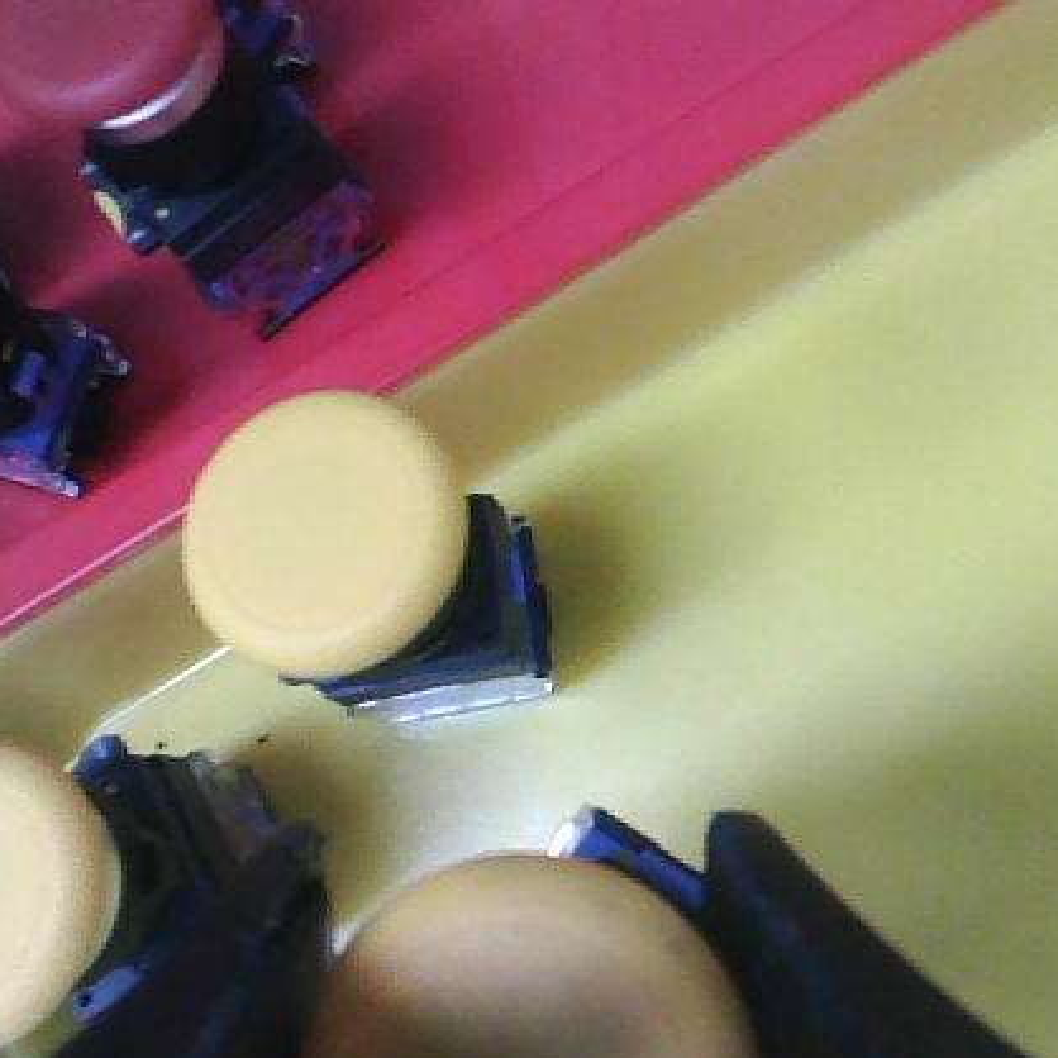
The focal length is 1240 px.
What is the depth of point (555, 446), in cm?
23.8
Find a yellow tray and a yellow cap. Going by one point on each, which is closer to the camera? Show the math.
Yellow tray: at (914, 466), depth ≈ 22.3 cm
Yellow cap: at (325, 537), depth ≈ 16.0 cm
Compare the depths: 16.0 < 22.3
Answer: yellow cap
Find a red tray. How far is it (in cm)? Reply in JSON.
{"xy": [522, 132], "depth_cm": 25.4}
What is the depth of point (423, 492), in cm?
15.9
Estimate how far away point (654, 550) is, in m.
0.23
